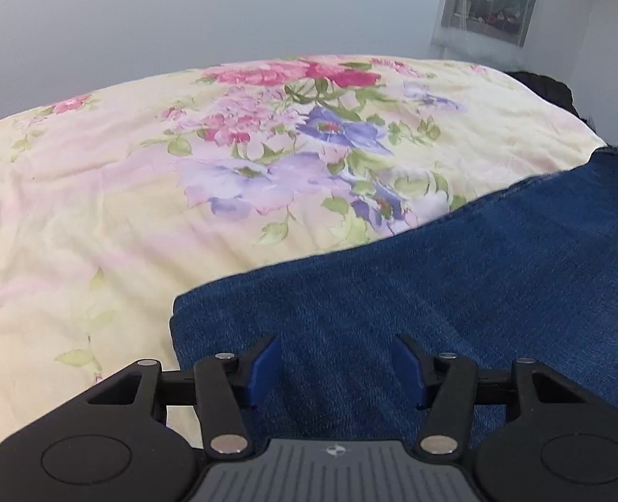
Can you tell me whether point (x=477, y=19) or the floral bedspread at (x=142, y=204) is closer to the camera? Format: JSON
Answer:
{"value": "floral bedspread at (x=142, y=204)"}
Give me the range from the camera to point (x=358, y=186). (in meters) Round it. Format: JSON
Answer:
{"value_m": 0.31}
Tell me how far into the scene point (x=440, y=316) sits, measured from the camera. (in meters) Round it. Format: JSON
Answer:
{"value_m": 0.21}
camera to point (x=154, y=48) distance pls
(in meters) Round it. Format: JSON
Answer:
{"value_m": 1.26}
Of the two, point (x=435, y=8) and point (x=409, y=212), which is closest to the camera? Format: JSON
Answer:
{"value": "point (x=409, y=212)"}
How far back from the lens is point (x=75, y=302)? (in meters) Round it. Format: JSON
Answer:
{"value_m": 0.21}
